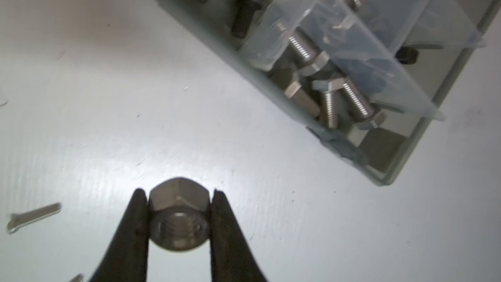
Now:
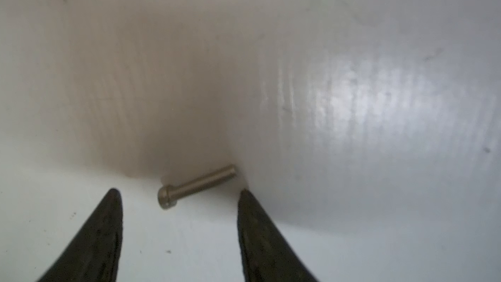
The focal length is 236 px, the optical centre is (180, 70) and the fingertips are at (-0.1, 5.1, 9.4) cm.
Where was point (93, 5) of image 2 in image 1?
[9, 115]
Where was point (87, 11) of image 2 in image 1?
[4, 116]
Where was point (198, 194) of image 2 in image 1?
[34, 223]
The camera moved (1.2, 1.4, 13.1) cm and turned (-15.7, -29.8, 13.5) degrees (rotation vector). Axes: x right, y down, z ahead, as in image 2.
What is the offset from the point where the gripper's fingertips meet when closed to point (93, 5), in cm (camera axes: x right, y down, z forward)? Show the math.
In image 1: (9, 115)
Lens distortion: small
Without the rotation = (9, 115) rotated by (15.7, 29.8, -13.5) degrees = (161, 65)
Shift in x = 161 − 93 = 68 px
Pixels from centre = 161 − 180 = -19 px
Depth = (focal length × move right − pixels from centre × move ahead) ÷ shift = (236 × 1.2 − (-19) × 13.1) ÷ 68 = (283.2 − (-248.9)) ÷ 68 = 532.1 ÷ 68 = 7.8 cm
Right of the camera ≈ -2.9 cm
Down from the camera ≈ -2.0 cm
Offset = (right, down, depth) − fingertips = (-2.9, -2.0, 7.8) − (-0.1, 5.1, 9.4) = (-2.8, -7.1, -1.6) cm
Between the fingers? no
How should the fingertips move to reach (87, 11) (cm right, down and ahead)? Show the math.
In image 1: (4, 116)
Lens distortion: small
Without the rotation = (4, 116) rotated by (15.7, 29.8, -13.5) degrees = (158, 66)
Shift in x = 158 − 87 = 71 px
Pixels from centre = 158 − 180 = -22 px
Depth = (focal length × move right − pixels from centre × move ahead) ÷ shift = (236 × 1.2 − (-22) × 13.1) ÷ 71 = (283.2 − (-288.2)) ÷ 71 = 571.4 ÷ 71 = 8.0 cm
Right of the camera = (x − centre x) × depth ÷ focal length = (87 − 180) × 8.0 ÷ 236 = -3.2 cm
Down from the camera = (y − centre y) × depth ÷ focal length = (11 − 70) × 8.0 ÷ 236 = -2.0 cm
Offset = (right, down, depth) − fingertips = (-3.2, -2.0, 8.0) − (-0.1, 5.1, 9.4) = (-3.1, -7.1, -1.4) cm
Between the fingers? no
